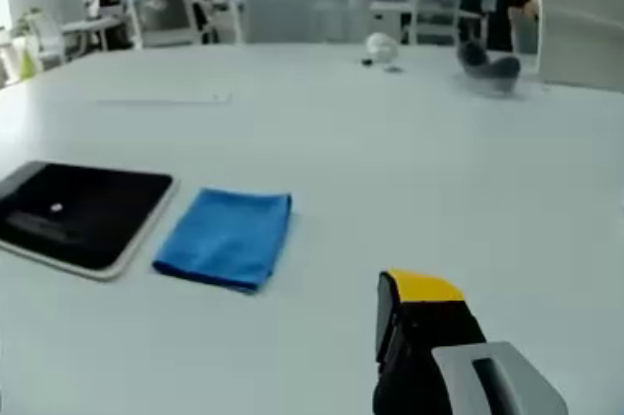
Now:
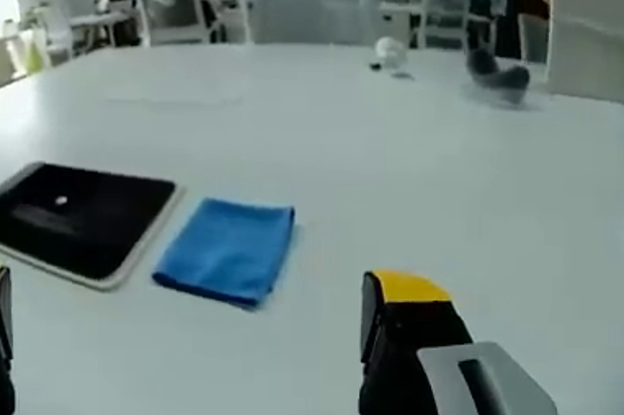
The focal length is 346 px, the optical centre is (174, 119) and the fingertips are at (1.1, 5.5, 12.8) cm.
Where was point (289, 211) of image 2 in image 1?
[286, 198]
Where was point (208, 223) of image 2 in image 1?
[206, 212]
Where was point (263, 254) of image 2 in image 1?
[262, 239]
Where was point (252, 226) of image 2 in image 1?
[250, 213]
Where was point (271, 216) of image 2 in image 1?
[269, 203]
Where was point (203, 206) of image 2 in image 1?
[201, 196]
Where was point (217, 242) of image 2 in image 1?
[215, 230]
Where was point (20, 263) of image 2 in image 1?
[18, 258]
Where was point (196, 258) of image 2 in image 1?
[195, 246]
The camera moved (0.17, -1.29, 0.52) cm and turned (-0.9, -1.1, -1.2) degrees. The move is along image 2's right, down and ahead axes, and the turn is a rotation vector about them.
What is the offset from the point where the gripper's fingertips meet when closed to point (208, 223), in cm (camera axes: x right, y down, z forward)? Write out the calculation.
In image 1: (206, 212)
Lens distortion: small
Corrected for the turn = (206, 212) rotated by (0.9, 1.1, 1.2) degrees = (211, 207)
Shift in y = 207 - 223 = -16 px
Pixels from centre = 207 - 119 = 88 px
Depth = (focal length * move down - pixels from centre * move ahead) / shift = (346 * (-1.29) - 88 * 0.52) / (-16) = (-446.34 - 45.76) / (-16) = -492.1 / (-16) = 30.8 cm
Right of the camera: about 3.1 cm
Down from the camera: about 9.5 cm
Offset = (right, down, depth) - fingertips = (3.1, 9.5, 30.8) - (1.1, 5.5, 12.8) = (2.0, 4.0, 18.0) cm
If I closed now, would that point be between the fingertips? no
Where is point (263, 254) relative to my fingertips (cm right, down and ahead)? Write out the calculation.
In image 1: (262, 239)
Lens distortion: too large to triangulate
Estimated depth: about 26.0 cm
Right of the camera: about 7.3 cm
Down from the camera: about 10.9 cm
Offset = (right, down, depth) - fingertips = (7.3, 10.9, 26.0) - (1.1, 5.5, 12.8) = (6.2, 5.4, 13.2) cm
If I closed now, would that point be between the fingertips? no
